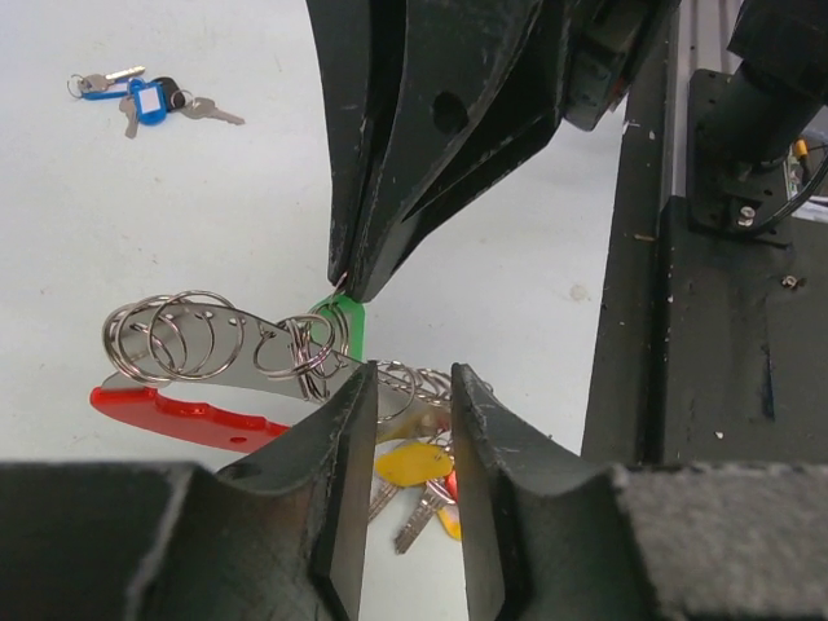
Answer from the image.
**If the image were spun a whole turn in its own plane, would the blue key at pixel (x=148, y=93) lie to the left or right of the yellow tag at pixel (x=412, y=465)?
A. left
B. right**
A.

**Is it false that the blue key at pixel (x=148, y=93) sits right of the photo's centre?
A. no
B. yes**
B.

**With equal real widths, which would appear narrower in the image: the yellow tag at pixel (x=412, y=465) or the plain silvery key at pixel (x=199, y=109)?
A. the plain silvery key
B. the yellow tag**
A.

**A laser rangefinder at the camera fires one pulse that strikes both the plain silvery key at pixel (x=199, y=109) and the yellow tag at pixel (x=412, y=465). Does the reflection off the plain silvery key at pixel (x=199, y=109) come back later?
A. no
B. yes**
B.

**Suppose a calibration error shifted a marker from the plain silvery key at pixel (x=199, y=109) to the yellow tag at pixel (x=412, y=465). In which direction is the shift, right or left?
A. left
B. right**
B.

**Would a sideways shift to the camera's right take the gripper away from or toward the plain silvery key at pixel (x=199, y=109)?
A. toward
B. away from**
B.

